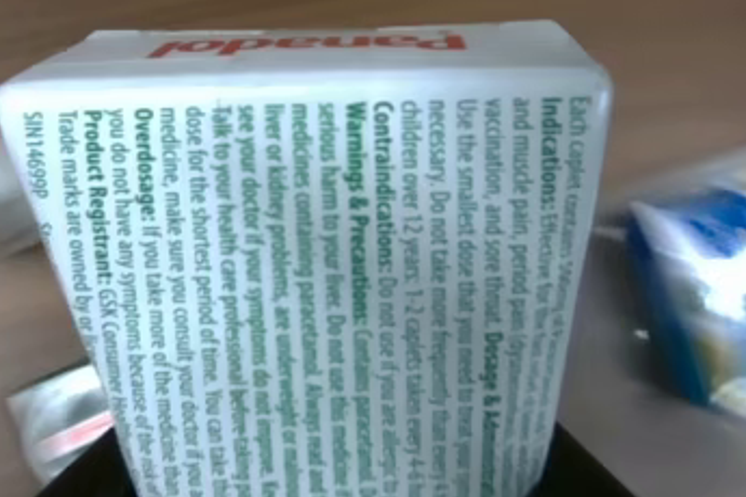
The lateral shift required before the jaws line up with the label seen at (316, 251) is 0.2 centimeters to the left.
